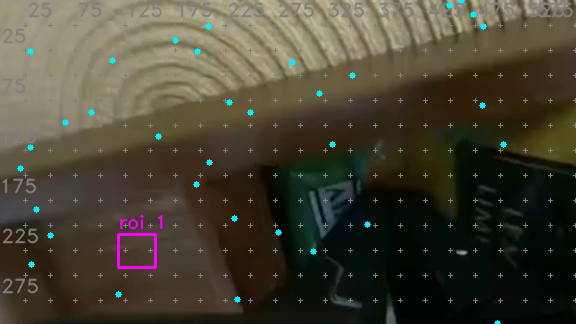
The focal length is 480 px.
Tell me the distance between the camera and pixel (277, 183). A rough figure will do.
10 cm.
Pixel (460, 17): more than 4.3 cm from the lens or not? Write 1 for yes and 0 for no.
1
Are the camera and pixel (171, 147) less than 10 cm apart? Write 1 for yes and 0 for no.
1
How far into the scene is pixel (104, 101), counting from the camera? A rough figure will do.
13 cm.
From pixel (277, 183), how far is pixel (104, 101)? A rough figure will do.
5 cm.
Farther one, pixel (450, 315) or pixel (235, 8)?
Pixel (235, 8).
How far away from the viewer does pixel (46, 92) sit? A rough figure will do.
13 cm.
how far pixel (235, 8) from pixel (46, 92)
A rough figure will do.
6 cm.
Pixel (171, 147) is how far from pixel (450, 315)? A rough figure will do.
5 cm.
